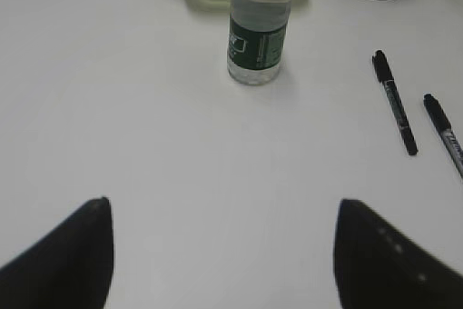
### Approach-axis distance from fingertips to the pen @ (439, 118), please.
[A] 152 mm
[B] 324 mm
[B] 324 mm

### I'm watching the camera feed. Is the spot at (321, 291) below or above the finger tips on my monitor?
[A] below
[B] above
[A] below

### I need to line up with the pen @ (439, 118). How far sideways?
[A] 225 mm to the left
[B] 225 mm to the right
[B] 225 mm to the right

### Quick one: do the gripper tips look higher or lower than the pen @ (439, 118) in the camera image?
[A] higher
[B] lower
[B] lower

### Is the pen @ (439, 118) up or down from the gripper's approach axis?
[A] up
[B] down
[B] down

